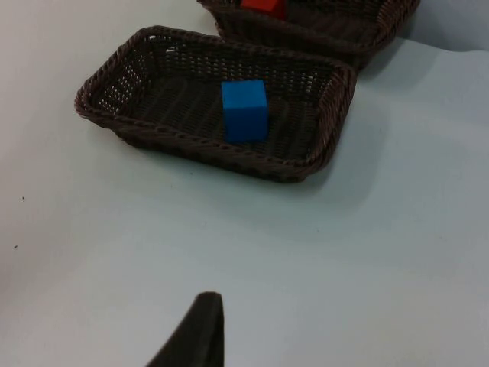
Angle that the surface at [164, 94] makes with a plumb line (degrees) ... 90
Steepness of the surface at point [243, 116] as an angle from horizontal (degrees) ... 89
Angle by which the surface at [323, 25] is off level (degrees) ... 1
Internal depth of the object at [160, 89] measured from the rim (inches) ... 2.0
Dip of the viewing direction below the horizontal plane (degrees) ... 47
